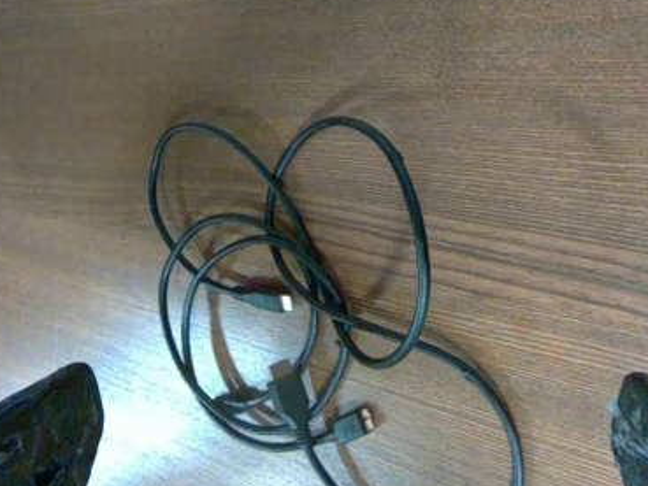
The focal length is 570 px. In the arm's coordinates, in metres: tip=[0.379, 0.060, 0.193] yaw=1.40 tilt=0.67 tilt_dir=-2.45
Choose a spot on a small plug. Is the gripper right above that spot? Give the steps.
Small plug: at (353, 425)
Spot straight below the gripper: (585, 261)
Gap right in the image ≈ -0.126 m
Gap up in the image ≈ -0.105 m
Image right, in the arm's axes = (cos(yaw), sin(yaw)) = (cos(1.40), sin(1.40)) = (0.170, 0.985)
Image up, in the arm's axes = (-sin(yaw), cos(yaw)) = (-0.985, 0.170)
Move = gap right × image right + gap up × image up = -0.126 × (0.170, 0.985) + (-0.105) × (-0.985, 0.170) = (0.082, -0.142) m
Target = tip + move = (0.379, 0.060) + (0.082, -0.142) = (0.461, -0.082) m
Length of the move = √(0.082² + (-0.142)²) = 0.164 m
Lined up (within 0.02 m)? 0.164 ≥ 0.02, so no
